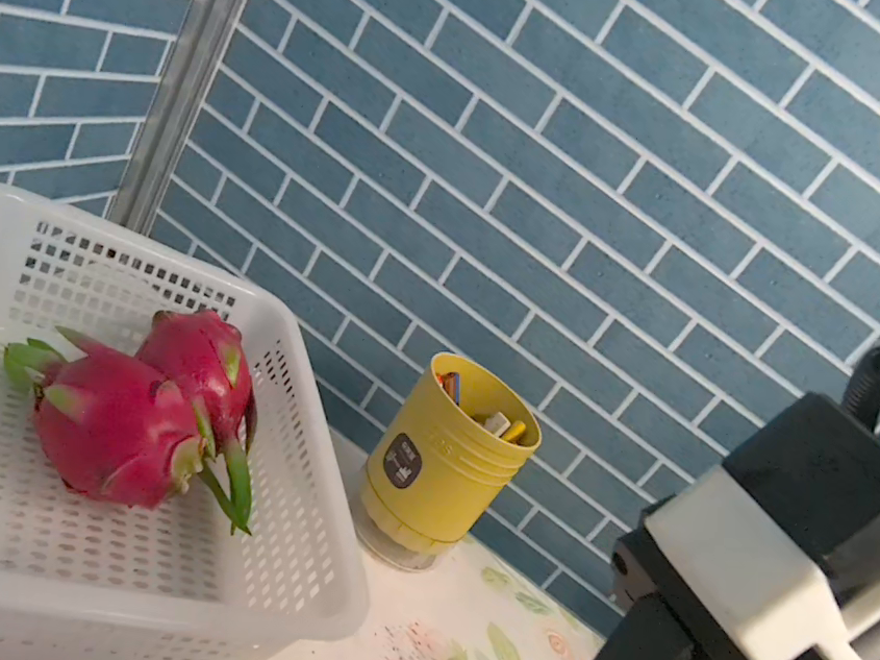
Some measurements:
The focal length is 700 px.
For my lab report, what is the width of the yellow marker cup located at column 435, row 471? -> Approximately 0.103 m.
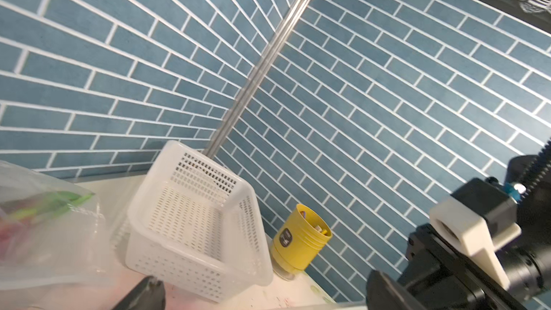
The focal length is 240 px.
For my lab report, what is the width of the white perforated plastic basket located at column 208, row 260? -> Approximately 0.264 m.
